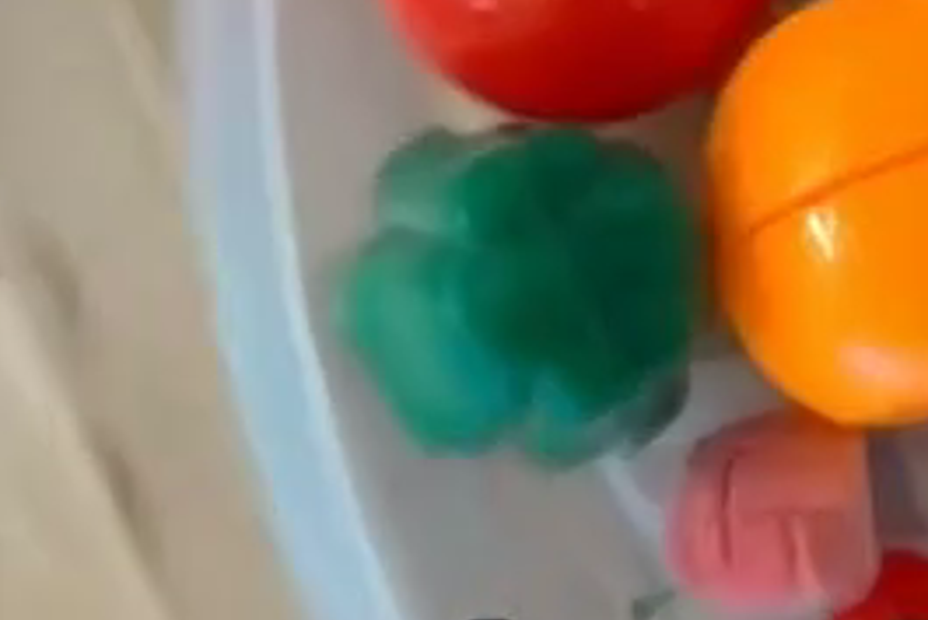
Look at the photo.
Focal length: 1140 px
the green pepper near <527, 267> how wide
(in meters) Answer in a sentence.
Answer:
Edge to edge, the green pepper near <527, 267> spans 0.041 meters.
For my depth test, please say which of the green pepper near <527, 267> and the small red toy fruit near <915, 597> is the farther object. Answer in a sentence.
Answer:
Ranking the green pepper near <527, 267> and the small red toy fruit near <915, 597> by depth, the farther comes out as the small red toy fruit.
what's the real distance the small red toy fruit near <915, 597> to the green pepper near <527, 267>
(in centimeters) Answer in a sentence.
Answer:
From the small red toy fruit near <915, 597> to the green pepper near <527, 267> it is 8.1 centimeters.
